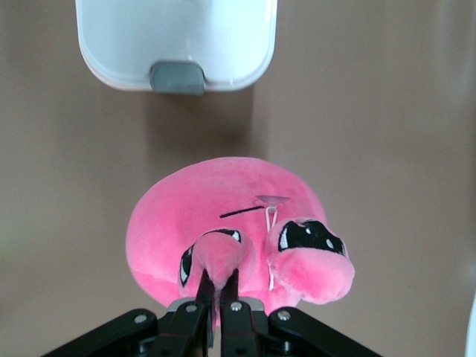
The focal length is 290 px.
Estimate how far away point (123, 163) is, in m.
0.50
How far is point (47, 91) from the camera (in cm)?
48.3
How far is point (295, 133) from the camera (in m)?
0.50
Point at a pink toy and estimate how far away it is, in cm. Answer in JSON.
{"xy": [224, 215], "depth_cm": 27.5}
